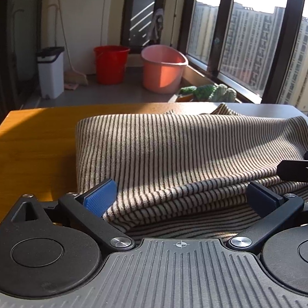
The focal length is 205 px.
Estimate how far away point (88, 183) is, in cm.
13.3
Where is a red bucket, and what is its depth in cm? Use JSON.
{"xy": [110, 63], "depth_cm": 166.3}
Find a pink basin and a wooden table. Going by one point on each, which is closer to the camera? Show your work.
Pink basin: pixel (163, 67), depth ≈ 160.6 cm
Wooden table: pixel (32, 149), depth ≈ 19.8 cm
Compare the depths: 19.8 < 160.6
Closer: wooden table
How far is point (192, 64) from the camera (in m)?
1.928
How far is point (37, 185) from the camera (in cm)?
16.0
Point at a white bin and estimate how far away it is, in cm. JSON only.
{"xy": [50, 73], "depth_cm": 126.9}
